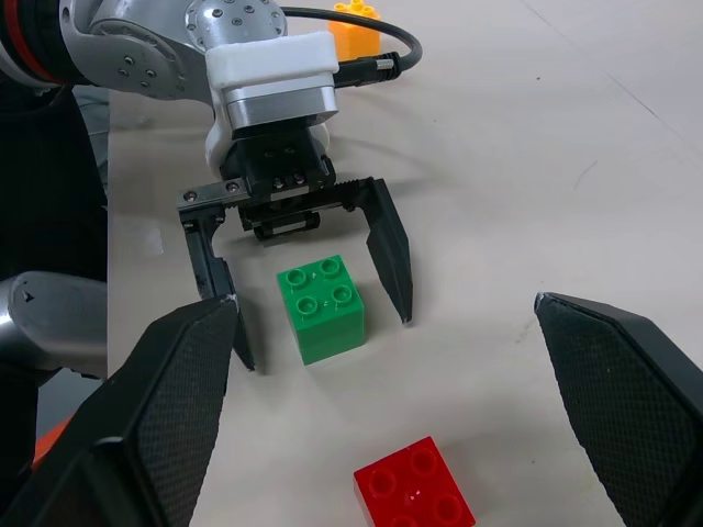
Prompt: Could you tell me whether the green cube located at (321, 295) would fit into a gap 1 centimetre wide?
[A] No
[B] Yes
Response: [A]

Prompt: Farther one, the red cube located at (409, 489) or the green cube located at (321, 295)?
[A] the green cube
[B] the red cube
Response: [A]

